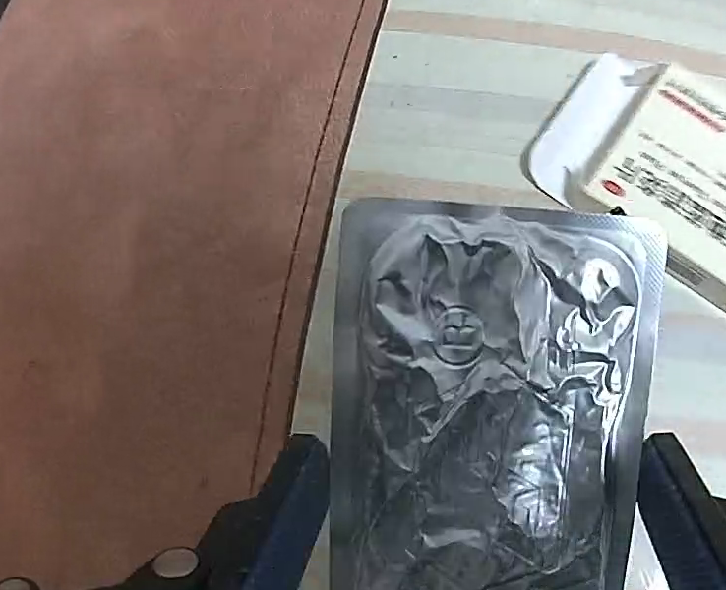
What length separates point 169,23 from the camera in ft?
0.935

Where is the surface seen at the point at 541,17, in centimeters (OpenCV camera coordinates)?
(7.6, -12.6, 24.4)

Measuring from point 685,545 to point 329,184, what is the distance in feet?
0.643

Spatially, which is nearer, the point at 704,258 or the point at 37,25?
the point at 704,258

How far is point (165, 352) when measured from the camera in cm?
24.4

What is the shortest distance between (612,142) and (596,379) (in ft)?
0.489

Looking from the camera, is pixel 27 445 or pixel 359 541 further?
pixel 27 445

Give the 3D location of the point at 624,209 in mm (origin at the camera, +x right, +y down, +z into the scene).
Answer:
(96, -32, 208)

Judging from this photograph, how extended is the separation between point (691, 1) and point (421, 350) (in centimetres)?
24.0

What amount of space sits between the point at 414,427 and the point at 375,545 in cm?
2.6

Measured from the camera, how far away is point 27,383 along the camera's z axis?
258 mm

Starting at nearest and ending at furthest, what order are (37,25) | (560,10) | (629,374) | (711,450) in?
1. (629,374)
2. (711,450)
3. (560,10)
4. (37,25)

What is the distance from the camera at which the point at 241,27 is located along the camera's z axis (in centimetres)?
27.4

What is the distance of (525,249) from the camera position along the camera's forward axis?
10.6 centimetres

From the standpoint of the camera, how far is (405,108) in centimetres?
24.6

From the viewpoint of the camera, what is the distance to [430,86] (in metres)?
0.246

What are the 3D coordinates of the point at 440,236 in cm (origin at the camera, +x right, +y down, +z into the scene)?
(1.4, -1.1, 10.9)

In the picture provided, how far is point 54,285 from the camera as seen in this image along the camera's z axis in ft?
0.868

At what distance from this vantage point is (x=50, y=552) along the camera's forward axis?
24.1 centimetres

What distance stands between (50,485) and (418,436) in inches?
8.52

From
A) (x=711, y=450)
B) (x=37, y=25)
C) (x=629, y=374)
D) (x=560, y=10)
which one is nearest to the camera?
(x=629, y=374)

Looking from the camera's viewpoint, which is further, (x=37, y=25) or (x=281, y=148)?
(x=37, y=25)

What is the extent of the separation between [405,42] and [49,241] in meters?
0.194
